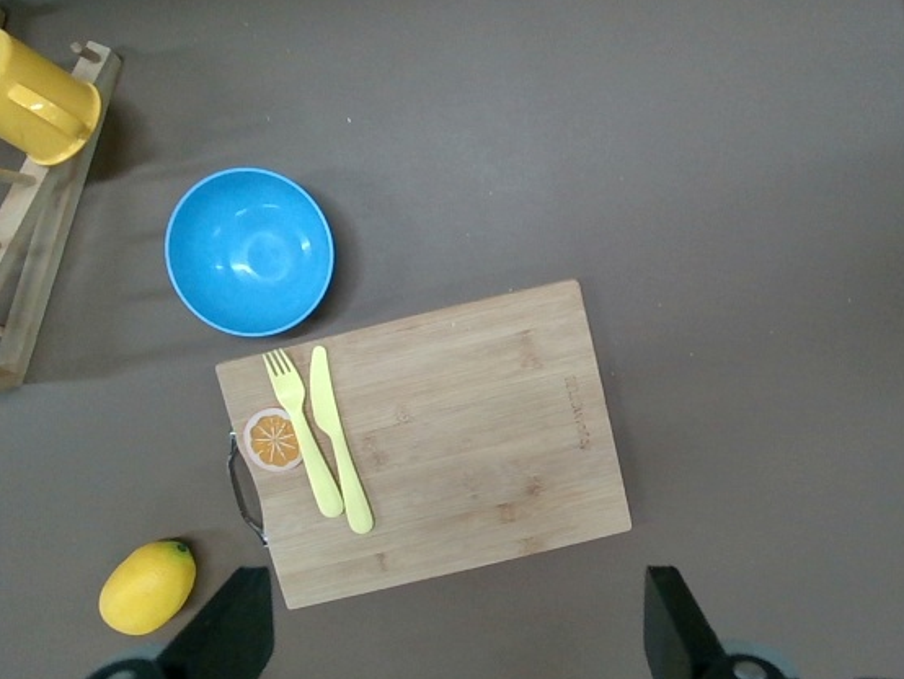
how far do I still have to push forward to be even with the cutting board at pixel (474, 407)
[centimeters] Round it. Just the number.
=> 40
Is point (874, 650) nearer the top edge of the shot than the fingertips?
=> no
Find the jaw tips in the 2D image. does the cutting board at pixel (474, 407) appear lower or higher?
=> higher
